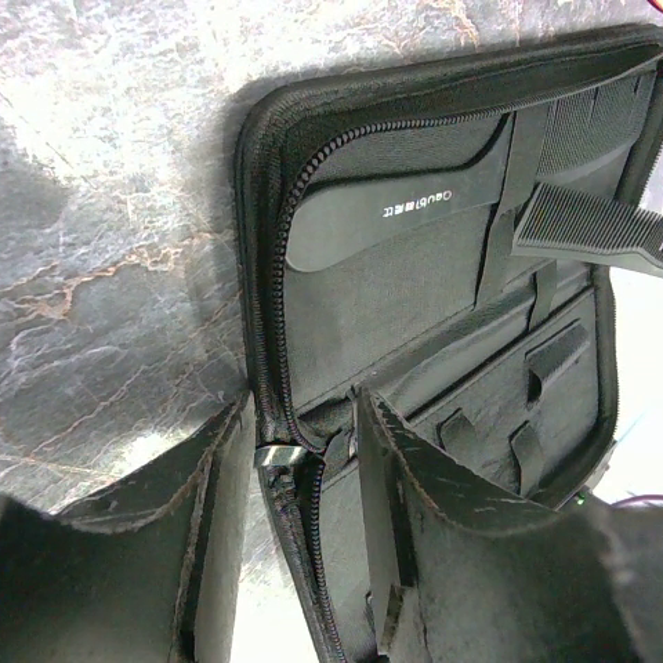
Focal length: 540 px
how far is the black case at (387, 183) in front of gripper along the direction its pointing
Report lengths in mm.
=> Looks like 36 mm.
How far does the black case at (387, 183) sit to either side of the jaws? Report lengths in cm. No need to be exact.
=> Maybe 2 cm right.
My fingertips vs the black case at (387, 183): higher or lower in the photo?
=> In the photo, the fingertips appear lower than the black case at (387, 183).
